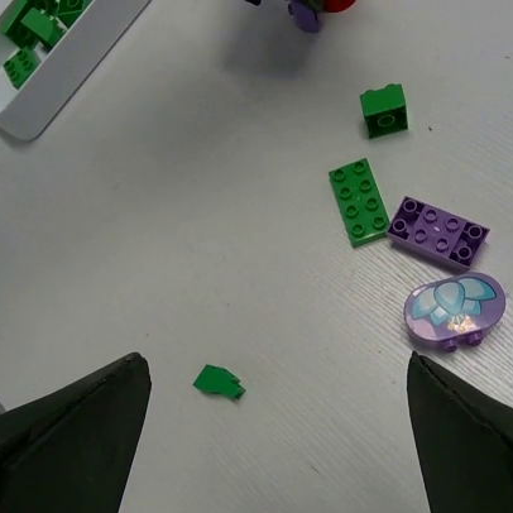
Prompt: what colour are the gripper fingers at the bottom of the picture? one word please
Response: black

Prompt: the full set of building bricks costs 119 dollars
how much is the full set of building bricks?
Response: 119 dollars

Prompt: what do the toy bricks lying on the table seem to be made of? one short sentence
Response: they seem to be made of hard plastic.

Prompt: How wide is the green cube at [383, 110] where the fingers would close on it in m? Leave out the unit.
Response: 0.032

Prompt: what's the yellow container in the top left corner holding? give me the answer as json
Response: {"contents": "green toy bricks", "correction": "the container is white, not yellow"}

